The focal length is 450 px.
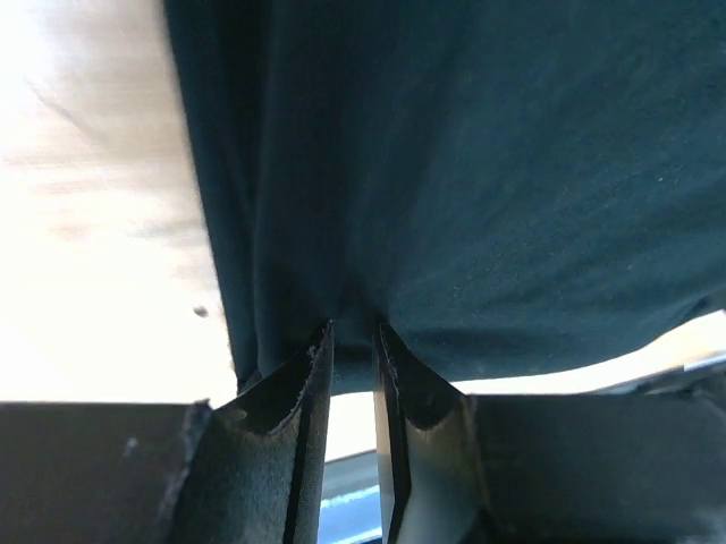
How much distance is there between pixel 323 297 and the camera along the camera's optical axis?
0.473 ft

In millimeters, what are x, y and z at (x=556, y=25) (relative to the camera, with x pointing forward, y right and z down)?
(97, 42, -55)

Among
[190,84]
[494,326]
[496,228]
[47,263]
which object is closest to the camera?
[190,84]

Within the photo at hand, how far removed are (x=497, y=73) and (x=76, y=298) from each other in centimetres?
12.1

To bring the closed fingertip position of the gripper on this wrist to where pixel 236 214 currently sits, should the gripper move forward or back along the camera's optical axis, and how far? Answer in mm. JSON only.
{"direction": "back", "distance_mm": 38}

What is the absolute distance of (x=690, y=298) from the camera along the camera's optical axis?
0.229 m

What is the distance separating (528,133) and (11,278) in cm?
13.5

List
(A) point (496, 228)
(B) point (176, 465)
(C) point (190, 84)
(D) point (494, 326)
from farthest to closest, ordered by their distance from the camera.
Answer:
(D) point (494, 326) > (A) point (496, 228) > (C) point (190, 84) > (B) point (176, 465)

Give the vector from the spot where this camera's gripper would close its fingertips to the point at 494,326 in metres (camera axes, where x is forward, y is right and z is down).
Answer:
(0.047, 0.061, 0.005)

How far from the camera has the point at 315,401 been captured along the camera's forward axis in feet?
0.269

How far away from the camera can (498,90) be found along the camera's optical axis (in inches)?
4.17

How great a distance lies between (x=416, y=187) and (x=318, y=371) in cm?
5.6

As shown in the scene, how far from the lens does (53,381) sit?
0.472 feet

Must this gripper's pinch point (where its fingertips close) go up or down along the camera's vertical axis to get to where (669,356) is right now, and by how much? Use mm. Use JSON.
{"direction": "down", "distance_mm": 50}

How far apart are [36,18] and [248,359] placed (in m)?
0.120

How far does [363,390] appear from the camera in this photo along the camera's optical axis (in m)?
0.210

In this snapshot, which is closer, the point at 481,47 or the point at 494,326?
the point at 481,47

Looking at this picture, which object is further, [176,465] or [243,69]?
[243,69]

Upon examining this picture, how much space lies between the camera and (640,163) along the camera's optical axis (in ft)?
0.459

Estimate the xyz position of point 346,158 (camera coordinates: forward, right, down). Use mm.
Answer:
(107, -4, -28)

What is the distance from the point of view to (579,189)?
0.463 feet

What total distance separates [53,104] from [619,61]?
0.411 ft

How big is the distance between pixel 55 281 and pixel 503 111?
120 mm

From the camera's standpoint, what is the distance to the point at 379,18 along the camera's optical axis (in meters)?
0.085

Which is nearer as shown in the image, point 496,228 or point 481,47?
point 481,47

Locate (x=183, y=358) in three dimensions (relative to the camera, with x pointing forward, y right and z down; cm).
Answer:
(15.5, -6.3, 2.9)

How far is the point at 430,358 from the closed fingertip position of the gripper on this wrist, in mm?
69
